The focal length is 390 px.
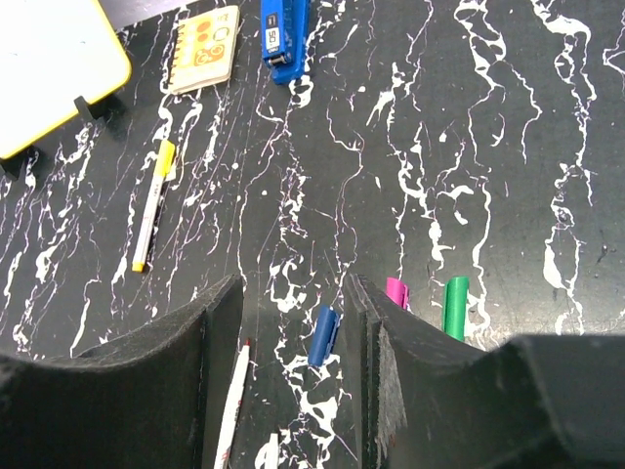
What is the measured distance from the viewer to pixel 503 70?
29.3 cm

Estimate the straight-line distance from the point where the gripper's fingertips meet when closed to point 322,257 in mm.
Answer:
151

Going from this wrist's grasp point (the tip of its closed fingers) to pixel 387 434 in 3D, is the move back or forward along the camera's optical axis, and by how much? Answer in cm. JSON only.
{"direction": "back", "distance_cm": 7.2}

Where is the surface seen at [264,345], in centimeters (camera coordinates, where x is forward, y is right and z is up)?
(29.4, -3.8, -8.2)

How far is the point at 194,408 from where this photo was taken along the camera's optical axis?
0.278ft

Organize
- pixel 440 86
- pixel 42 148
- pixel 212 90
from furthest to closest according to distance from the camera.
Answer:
pixel 42 148, pixel 212 90, pixel 440 86

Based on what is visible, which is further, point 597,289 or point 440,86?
point 440,86

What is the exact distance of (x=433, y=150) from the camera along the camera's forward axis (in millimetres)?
293

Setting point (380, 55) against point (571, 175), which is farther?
point (380, 55)

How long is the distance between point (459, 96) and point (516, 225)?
115 millimetres

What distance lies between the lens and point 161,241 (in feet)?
1.218

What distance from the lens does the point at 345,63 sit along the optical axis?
357mm

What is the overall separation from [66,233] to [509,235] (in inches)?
17.65

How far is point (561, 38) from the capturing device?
0.283 meters

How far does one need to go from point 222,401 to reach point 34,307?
407 mm

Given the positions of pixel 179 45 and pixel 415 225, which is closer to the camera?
pixel 415 225

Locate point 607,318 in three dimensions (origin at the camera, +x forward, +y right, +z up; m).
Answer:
(0.217, 0.169, -0.046)

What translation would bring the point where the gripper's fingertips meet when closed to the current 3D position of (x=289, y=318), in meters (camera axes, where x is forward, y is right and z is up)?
(0.144, -0.010, -0.044)

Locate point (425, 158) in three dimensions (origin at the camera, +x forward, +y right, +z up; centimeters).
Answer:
(29.4, 8.6, 6.1)

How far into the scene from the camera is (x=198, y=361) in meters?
0.088

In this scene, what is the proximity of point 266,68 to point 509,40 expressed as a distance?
0.225 m

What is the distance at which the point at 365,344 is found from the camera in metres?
0.100

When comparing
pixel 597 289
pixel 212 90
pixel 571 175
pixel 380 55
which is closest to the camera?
pixel 597 289

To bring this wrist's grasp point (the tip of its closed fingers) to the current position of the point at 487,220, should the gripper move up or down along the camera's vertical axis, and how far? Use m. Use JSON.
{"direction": "up", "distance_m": 0.029}

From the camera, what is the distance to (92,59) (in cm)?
44.5

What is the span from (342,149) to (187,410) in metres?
0.275

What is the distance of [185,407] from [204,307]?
30 millimetres
